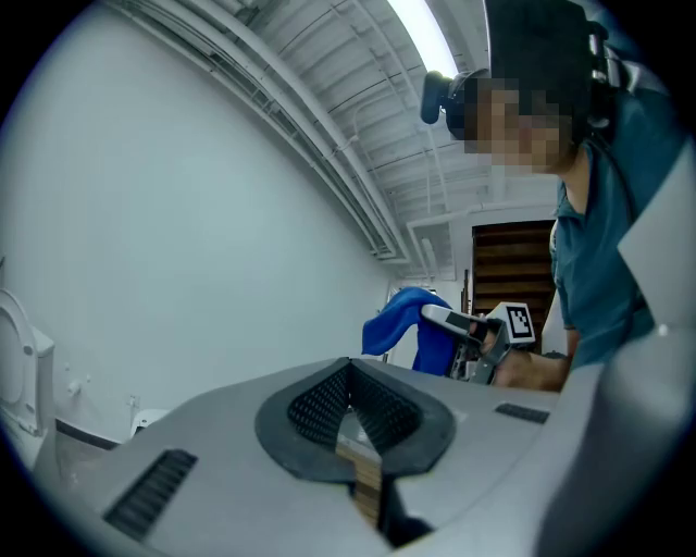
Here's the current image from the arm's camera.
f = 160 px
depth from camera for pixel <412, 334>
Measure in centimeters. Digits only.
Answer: 283.3
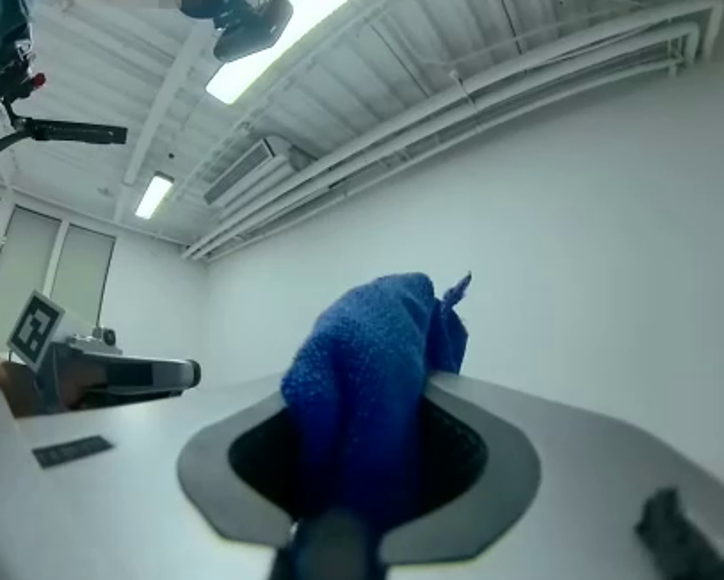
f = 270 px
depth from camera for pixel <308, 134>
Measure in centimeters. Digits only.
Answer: 185.6
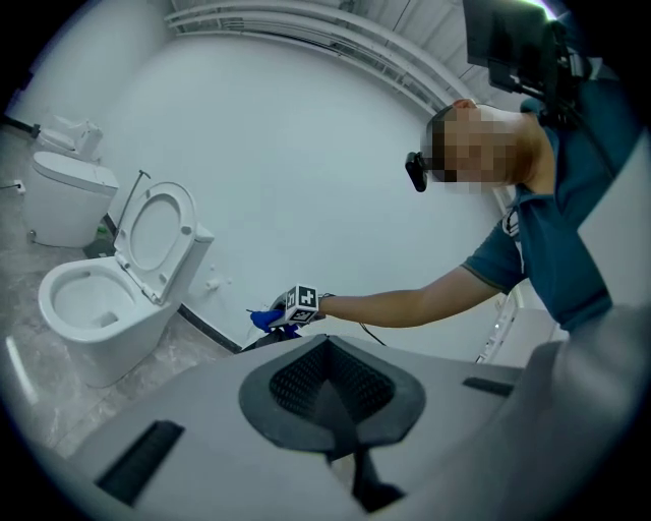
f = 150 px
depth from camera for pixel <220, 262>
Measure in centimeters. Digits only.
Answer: 82.6
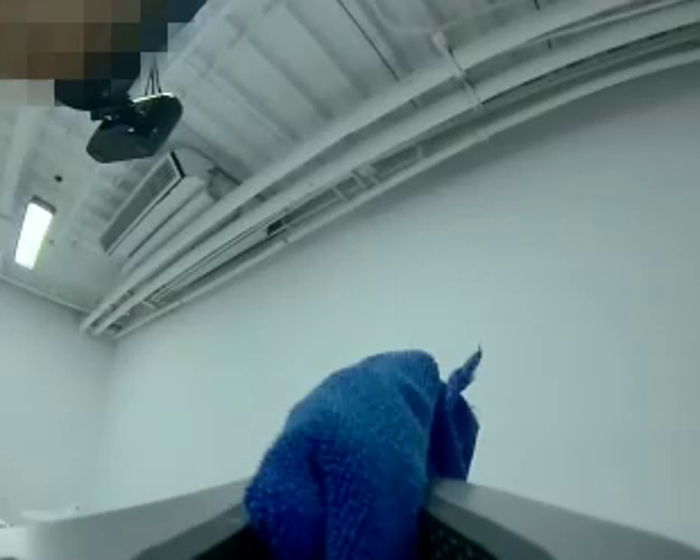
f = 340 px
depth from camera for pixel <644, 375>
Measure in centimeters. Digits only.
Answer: 75.6
